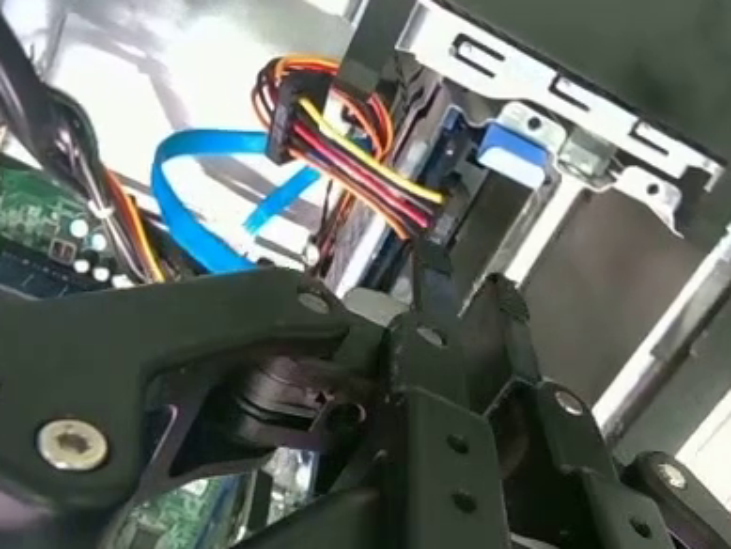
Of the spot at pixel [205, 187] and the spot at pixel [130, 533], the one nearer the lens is the spot at pixel [205, 187].
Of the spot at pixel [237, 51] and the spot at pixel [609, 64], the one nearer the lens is the spot at pixel [609, 64].
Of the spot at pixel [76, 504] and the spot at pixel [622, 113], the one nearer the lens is the spot at pixel [76, 504].
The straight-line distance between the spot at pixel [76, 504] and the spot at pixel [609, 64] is six inches.
